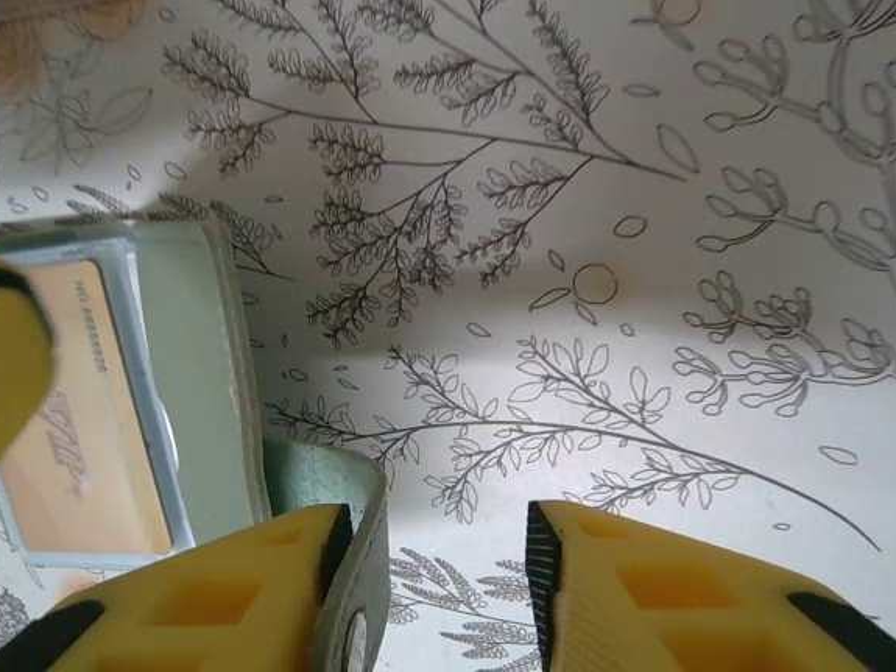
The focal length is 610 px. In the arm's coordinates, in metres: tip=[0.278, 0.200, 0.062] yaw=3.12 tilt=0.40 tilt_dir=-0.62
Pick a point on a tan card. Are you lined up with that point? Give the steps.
Tan card: pixel (88, 423)
Where the gripper would land: (511, 406)
Gap right in the image: about -0.115 m
Gap up in the image: about -0.013 m
Image right, in the arm's axes = (cos(yaw), sin(yaw)) = (cos(3.12), sin(3.12)) = (-1.000, 0.022)
Image up, in the arm's axes = (-sin(yaw), cos(yaw)) = (-0.022, -1.000)
Move = gap right * image right + gap up * image up = -0.115 * (-1.000, 0.022) + (-0.013) * (-0.022, -1.000) = (0.115, 0.010) m
New position = tip + move = (0.278, 0.200) + (0.115, 0.010) = (0.393, 0.210) m
Length of the move = sqrt(0.115^2 + 0.010^2) = 0.115 m
Lined up (within 0.02 m)? 0.115 >= 0.02, so no
